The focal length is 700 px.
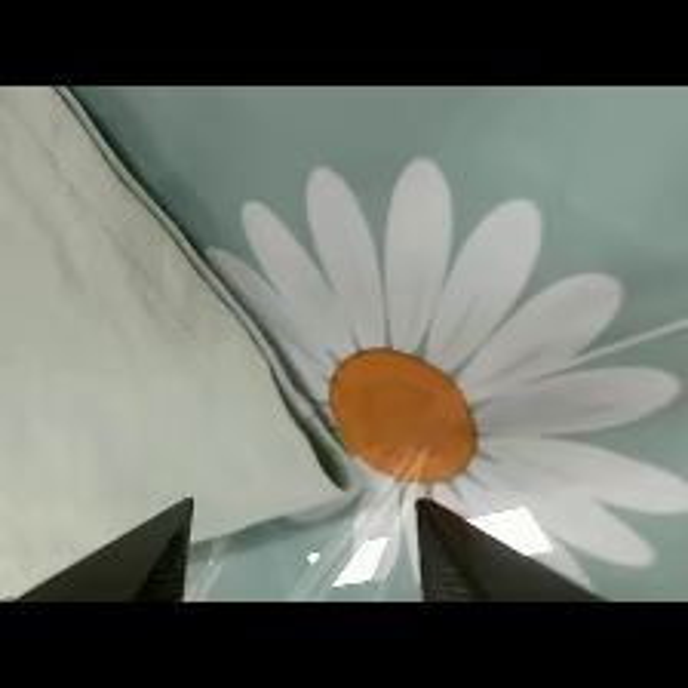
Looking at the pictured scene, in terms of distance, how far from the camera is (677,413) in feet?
0.432

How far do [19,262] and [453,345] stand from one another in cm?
14.1

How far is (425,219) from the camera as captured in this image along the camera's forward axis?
13.8cm

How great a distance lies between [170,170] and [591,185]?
0.095 meters

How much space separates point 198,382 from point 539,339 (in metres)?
0.098

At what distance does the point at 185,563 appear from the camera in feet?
0.617

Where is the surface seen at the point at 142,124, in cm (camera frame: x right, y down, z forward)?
(-3.7, -6.1, 16.6)

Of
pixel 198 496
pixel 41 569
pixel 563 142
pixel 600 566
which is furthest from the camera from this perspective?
pixel 41 569

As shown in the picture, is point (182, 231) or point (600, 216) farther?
point (182, 231)

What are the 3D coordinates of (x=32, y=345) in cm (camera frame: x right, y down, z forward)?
(-8.9, -1.3, 23.6)

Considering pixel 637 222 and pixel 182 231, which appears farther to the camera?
pixel 182 231

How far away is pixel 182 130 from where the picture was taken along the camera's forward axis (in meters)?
0.160

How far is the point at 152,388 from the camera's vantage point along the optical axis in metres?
0.213

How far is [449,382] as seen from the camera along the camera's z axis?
0.155 metres

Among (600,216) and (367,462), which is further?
(367,462)

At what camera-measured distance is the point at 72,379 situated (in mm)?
233

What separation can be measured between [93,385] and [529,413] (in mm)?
141

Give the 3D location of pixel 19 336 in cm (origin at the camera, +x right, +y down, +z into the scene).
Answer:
(-9.4, -1.6, 23.8)

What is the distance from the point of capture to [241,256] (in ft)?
0.553

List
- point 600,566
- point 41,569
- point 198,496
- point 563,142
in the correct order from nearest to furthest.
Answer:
1. point 563,142
2. point 600,566
3. point 198,496
4. point 41,569

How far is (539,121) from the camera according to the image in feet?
0.390

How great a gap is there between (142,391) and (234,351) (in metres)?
0.045
